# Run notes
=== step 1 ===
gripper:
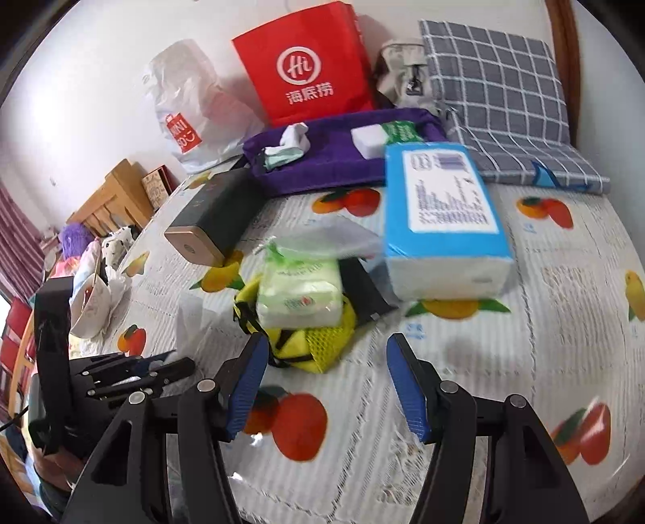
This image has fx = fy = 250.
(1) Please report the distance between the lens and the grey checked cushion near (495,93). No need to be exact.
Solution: ~24 cm.
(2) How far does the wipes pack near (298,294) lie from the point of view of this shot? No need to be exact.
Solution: ~16 cm.
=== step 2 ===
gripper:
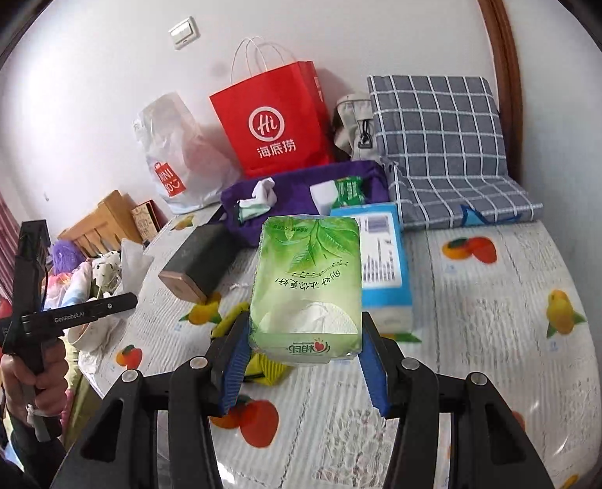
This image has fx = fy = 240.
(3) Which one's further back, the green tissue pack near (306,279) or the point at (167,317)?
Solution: The point at (167,317).
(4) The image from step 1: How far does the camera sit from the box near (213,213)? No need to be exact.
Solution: ~25 cm.
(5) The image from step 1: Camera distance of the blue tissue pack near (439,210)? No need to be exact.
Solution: ~16 cm.
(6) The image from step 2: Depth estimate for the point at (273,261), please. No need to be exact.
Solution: ~12 cm.
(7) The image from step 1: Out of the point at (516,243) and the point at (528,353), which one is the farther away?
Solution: The point at (516,243).
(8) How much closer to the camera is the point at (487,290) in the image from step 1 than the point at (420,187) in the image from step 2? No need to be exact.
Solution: 21 cm.
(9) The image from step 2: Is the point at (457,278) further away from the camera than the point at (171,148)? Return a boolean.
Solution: False
